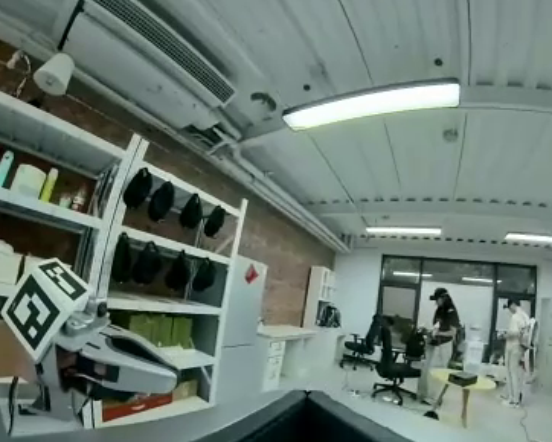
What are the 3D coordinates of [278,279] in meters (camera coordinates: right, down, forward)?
(0.026, 0.930, 3.640)

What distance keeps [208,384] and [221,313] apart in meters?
0.66

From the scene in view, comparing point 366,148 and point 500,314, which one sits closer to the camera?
point 366,148

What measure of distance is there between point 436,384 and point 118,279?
3848 millimetres

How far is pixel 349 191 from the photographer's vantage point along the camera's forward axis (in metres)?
3.46

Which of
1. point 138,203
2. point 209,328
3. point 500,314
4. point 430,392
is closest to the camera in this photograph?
point 138,203

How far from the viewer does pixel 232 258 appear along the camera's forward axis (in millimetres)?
1966

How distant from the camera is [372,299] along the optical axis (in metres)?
4.68

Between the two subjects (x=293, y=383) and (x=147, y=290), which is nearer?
(x=147, y=290)

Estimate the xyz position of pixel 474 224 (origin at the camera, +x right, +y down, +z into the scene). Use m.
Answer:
(3.368, -0.108, 3.192)

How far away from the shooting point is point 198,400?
1.61m

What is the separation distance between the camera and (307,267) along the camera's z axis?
4396 mm

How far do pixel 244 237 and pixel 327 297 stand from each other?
7.888ft

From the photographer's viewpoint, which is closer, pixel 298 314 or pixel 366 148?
pixel 366 148

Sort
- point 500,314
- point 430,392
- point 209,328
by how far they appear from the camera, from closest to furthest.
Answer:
point 209,328 < point 430,392 < point 500,314

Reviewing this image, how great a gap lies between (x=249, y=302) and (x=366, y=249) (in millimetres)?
3861

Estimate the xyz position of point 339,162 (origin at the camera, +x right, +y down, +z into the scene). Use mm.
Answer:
(760, -741, 2843)

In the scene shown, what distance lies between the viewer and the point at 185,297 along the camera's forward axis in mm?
2151

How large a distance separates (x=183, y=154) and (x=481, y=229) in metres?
4.69

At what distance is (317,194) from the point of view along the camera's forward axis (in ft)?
12.43

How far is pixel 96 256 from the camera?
1.14 m

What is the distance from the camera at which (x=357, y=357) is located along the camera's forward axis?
4.18 meters

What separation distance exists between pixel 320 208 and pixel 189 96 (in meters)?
2.73
